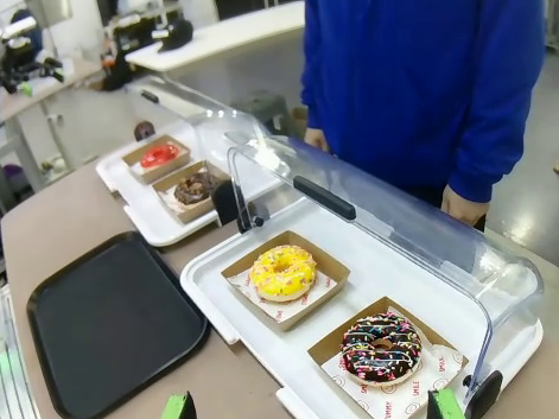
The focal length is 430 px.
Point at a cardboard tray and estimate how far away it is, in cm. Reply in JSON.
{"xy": [329, 264], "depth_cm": 60.1}
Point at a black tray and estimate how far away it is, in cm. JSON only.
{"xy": [115, 323], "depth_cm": 59.2}
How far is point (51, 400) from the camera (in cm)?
48.5
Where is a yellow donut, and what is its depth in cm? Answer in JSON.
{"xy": [284, 270], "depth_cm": 60.7}
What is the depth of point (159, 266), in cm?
67.2
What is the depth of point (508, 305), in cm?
35.2
